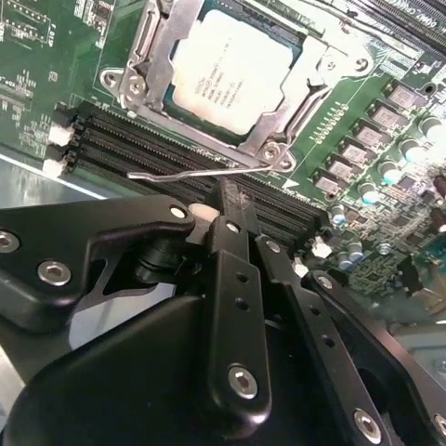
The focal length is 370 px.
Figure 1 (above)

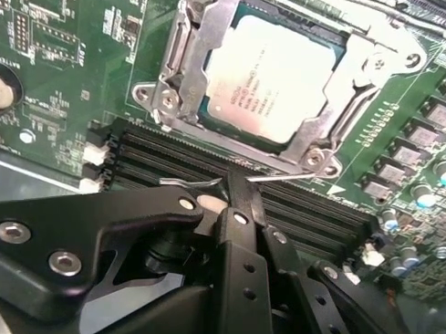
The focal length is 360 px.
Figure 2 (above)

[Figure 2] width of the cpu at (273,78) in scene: 49 millimeters
